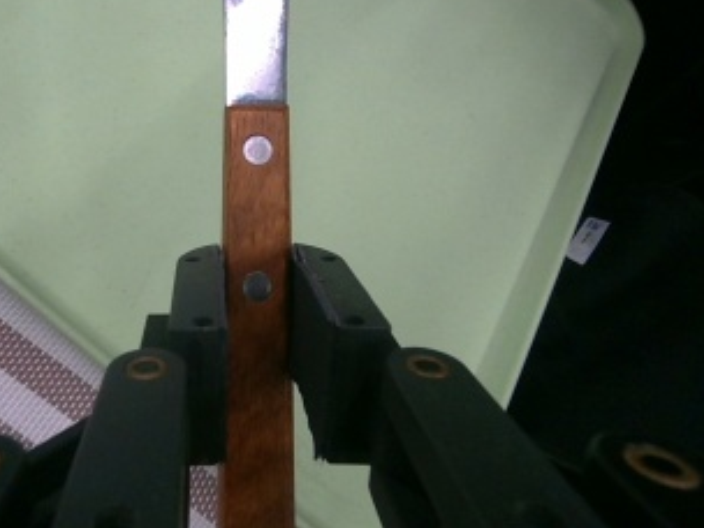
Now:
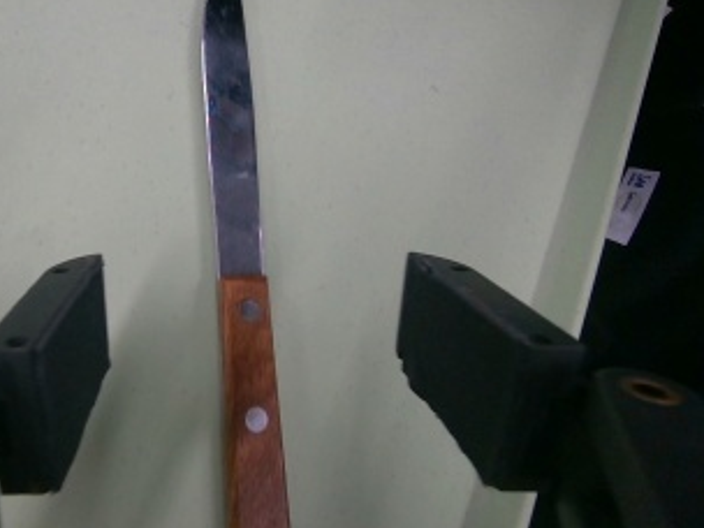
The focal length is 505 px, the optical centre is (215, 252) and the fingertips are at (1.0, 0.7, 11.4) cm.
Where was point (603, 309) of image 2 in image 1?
[564, 304]
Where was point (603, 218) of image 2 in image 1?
[565, 240]
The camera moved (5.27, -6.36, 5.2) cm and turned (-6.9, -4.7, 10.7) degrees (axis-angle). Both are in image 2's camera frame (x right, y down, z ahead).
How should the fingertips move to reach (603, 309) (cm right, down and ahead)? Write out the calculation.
Same point in image 1: (564, 304)
Lens distortion: small
With the camera's turn undone = (564, 304) rotated by (6.9, 4.7, -10.7) degrees = (628, 171)
Parallax in y = 171 - 309 = -138 px
Pixels from centre = 171 - 252 = -81 px
Depth = (focal length * move down - pixels from centre * move ahead) / parallax = (505 * (-6.36) - (-81) * 5.2) / (-138) = (-3211.8 - (-421.2)) / (-138) = -2790.6 / (-138) = 20.2 cm
Right of the camera ~ 15.7 cm
Down from the camera ~ 2.3 cm
From the fingertips = (right, down, depth) - fingertips = (15.7, 2.3, 20.2) - (1.0, 0.7, 11.4) = (14.7, 1.6, 8.8) cm
Is that point where the fingertips would close? no
